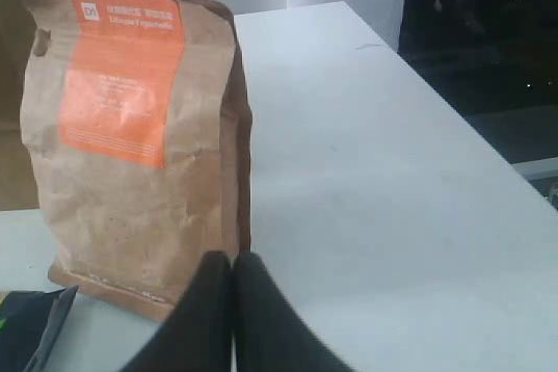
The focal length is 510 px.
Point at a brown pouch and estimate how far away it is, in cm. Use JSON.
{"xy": [136, 113], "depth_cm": 26.5}
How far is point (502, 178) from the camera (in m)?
0.39
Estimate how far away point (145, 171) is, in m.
0.27
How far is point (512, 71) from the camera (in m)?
1.73
